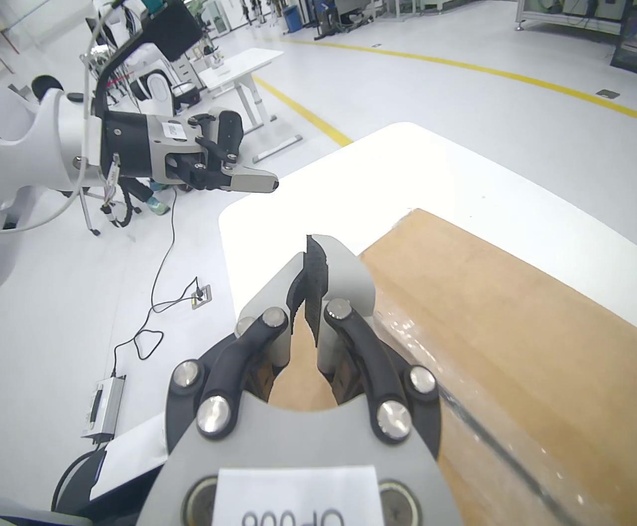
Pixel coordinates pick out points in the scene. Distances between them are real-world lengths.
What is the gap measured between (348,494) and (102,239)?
2708mm

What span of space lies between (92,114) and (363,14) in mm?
5657

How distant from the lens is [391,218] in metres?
0.459

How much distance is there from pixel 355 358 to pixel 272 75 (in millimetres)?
4501

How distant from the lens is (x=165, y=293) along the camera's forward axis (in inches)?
55.75

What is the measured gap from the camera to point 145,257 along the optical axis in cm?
169.6

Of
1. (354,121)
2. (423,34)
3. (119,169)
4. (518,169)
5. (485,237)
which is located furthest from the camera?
(423,34)

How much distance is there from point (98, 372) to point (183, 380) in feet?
5.482

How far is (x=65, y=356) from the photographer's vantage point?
1.332 metres

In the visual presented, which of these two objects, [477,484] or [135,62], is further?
[135,62]

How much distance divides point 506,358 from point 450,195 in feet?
1.252

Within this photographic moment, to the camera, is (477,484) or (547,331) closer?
(477,484)

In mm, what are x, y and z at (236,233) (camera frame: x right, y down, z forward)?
(-178, -47, 583)

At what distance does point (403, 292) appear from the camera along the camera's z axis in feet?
0.639

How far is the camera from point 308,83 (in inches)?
114.42

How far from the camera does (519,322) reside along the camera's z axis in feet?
0.505

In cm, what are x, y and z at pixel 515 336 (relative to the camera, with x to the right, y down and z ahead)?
(13.8, 5.6, 15.0)

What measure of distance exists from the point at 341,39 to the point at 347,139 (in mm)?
3299

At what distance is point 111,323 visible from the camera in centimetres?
139.8

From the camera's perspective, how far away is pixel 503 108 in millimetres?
1531

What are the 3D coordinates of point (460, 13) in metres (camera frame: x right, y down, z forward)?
(2.152, -3.383, 3.024)

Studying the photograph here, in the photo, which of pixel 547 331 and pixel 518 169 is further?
pixel 518 169

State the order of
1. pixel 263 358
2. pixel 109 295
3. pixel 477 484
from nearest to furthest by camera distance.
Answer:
pixel 263 358 → pixel 477 484 → pixel 109 295
